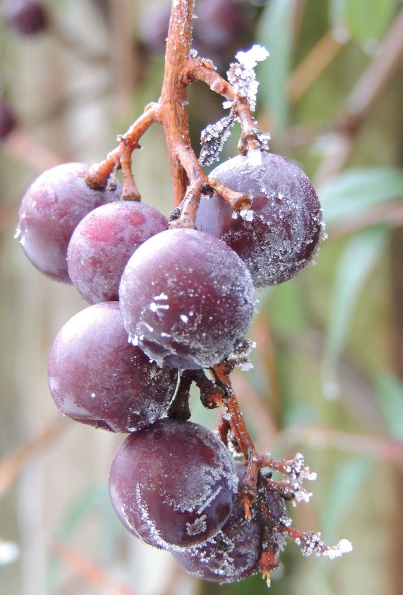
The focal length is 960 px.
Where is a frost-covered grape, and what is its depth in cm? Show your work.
Position in the image: (186, 298)
Edges: (162, 232), (210, 365)
Size in pixels = √((210 − 162)² + (365 − 232)²) = 141 px
Actual size ≈ 1.5 cm
Distance = focal length × actual size / size in pixels = 960 × 1.5 / 141 = 10.2 cm
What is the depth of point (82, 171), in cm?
12.8
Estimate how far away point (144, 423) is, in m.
0.112
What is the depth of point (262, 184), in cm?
11.0
